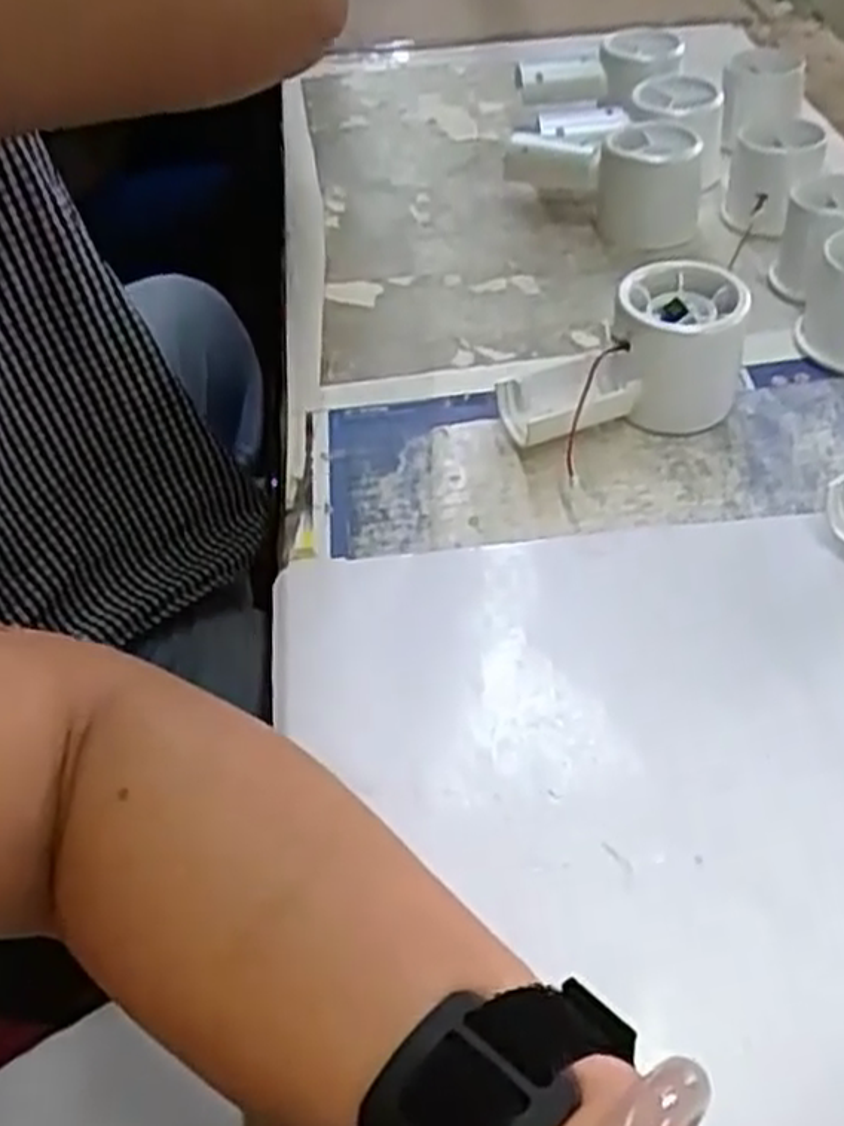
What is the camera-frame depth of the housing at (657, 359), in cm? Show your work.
Opposite edges: (495, 388), (741, 367)
Physical span across the line of sight ≈ 11.2 cm
Span in pixels = √((741 − 495)² + (388 − 367)²) = 247 px
Focal length ≈ 1050 px
Distance = focal length × physical span / span in pixels = 1050 × 11.2 / 247 = 47.6 cm
